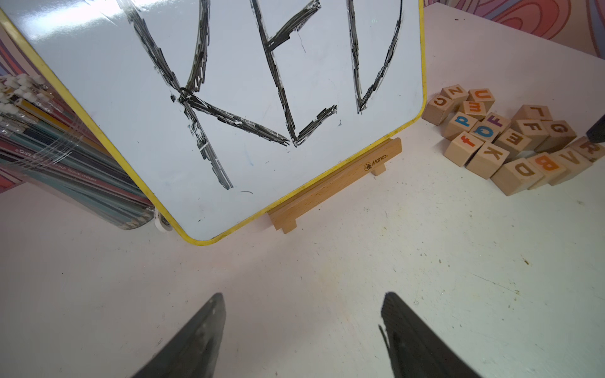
the wooden stand at (334, 190) horizontal side vs hand: Right
axial distance tip to the wooden stand at (334, 190): 16cm
